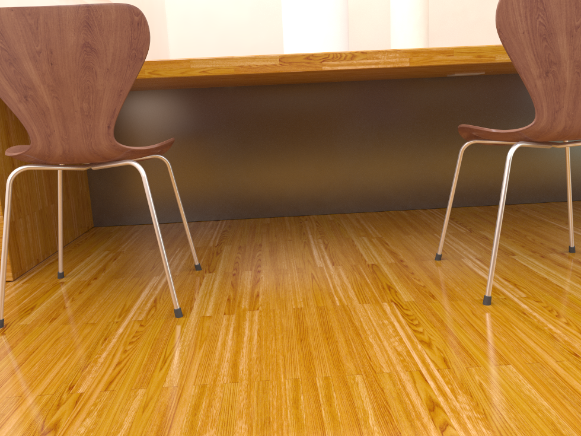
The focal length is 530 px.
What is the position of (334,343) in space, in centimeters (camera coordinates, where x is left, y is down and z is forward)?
(-9, 25, 105)

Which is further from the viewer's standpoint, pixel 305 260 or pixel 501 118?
pixel 501 118

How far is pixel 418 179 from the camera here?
2.27 meters

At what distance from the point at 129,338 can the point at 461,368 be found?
0.67 metres

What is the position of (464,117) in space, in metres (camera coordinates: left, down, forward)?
(-0.74, -0.43, 2.22)

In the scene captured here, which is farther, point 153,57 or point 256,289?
point 153,57

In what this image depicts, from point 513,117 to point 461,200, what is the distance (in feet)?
1.34

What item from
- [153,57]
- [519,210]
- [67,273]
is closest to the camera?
[67,273]

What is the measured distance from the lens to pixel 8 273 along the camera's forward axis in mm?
1539

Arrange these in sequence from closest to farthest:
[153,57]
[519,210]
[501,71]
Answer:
[501,71], [519,210], [153,57]

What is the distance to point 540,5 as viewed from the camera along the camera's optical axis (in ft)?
3.53

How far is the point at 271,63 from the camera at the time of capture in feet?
4.76

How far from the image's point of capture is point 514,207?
7.39 feet

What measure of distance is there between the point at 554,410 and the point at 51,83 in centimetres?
112

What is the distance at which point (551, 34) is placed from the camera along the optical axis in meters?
1.09

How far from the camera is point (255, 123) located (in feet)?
7.20

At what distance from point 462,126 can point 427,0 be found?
5101mm

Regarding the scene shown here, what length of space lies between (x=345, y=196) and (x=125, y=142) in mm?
954

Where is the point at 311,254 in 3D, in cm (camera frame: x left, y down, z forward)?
(-7, 12, 168)

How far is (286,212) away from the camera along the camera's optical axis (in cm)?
228

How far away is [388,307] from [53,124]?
0.85 metres

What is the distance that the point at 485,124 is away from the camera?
223 centimetres
